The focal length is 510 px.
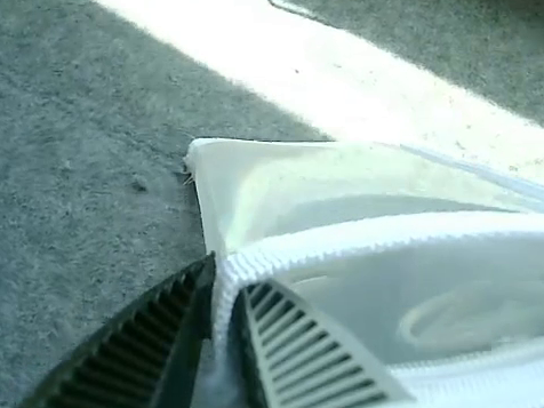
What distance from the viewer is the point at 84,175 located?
0.30 m

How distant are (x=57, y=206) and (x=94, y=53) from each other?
0.10m

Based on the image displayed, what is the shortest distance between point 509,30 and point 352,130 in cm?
13.2

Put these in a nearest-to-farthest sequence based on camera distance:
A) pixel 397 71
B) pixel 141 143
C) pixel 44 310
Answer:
1. pixel 44 310
2. pixel 141 143
3. pixel 397 71

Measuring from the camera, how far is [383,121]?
329mm

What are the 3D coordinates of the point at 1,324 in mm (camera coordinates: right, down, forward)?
(-145, 65, 270)

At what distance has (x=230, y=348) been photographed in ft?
0.41

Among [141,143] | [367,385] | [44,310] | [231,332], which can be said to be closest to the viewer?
[367,385]

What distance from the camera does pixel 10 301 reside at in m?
0.27

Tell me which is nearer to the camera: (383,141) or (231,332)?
(231,332)

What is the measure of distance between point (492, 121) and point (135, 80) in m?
0.23

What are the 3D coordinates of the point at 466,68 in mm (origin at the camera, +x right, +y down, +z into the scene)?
(126, -88, 345)

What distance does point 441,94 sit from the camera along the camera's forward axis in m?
0.34

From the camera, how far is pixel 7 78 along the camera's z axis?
1.004 feet

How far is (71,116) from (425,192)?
0.694 feet

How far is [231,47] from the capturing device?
0.33 meters

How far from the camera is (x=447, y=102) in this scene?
33.7 cm

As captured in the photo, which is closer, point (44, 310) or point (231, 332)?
point (231, 332)

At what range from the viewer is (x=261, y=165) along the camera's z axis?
0.29 m

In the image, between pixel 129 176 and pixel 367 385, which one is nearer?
pixel 367 385

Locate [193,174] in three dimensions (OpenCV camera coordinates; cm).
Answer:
(-4.6, -1.8, 30.3)

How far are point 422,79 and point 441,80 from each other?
0.041 ft

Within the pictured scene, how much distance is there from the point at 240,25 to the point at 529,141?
0.644 feet
